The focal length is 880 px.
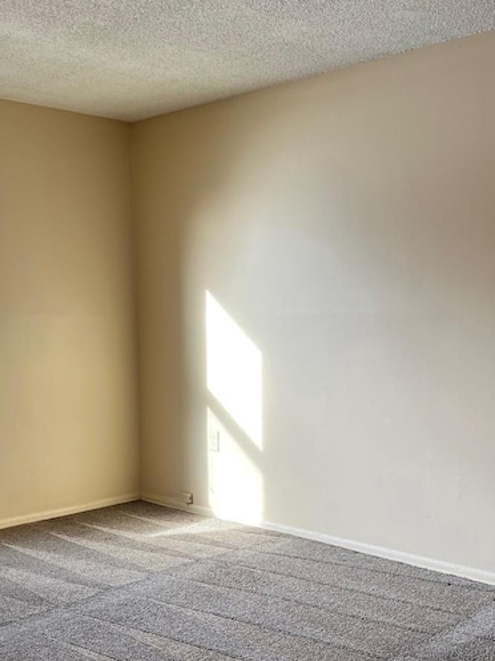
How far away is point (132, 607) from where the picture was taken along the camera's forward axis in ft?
12.2

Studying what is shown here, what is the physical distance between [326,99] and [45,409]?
2.41 meters

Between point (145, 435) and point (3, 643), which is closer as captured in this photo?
point (3, 643)

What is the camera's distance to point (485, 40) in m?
4.04

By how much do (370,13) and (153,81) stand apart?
1410 mm

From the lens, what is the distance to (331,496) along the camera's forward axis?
15.4 feet

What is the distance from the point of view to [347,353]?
4610 millimetres

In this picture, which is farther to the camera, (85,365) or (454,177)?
(85,365)

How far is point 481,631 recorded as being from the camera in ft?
11.4

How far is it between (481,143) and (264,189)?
4.38 ft

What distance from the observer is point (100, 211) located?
561cm

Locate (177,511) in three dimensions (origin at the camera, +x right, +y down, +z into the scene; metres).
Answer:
(-0.44, 1.14, 5.49)

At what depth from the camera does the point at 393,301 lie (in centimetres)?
441

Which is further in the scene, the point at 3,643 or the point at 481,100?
the point at 481,100

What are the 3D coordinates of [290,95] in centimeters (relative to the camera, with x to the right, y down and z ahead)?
(23, -125, 484)

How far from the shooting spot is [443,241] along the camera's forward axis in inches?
166

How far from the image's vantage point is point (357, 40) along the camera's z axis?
412 cm

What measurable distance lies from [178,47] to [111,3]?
64 centimetres

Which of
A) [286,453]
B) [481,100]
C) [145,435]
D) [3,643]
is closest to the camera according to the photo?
[3,643]

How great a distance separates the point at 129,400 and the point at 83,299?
0.75 m

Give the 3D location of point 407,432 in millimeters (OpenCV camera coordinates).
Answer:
(792, 505, 4351)

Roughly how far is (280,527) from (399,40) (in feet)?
8.54

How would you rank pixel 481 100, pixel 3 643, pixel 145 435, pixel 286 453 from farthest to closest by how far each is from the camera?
1. pixel 145 435
2. pixel 286 453
3. pixel 481 100
4. pixel 3 643
